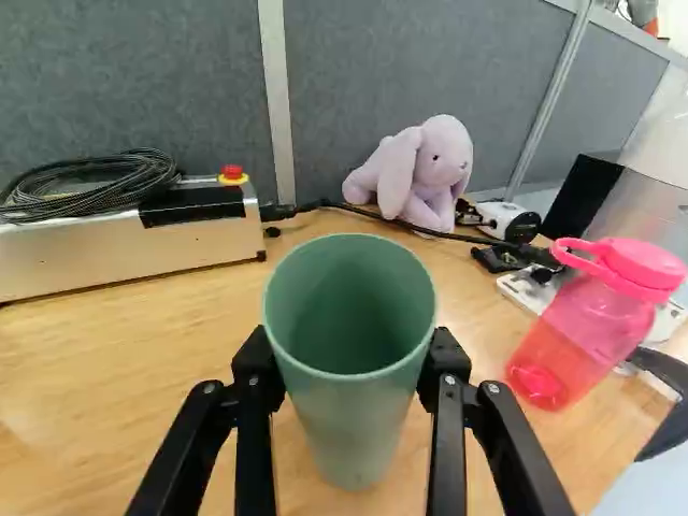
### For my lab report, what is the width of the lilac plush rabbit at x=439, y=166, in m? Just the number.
0.204

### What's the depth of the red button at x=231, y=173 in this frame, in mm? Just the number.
388

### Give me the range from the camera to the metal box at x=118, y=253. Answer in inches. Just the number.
12.5

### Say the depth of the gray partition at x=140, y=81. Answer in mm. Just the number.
378

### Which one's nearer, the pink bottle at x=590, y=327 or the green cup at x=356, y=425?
green cup

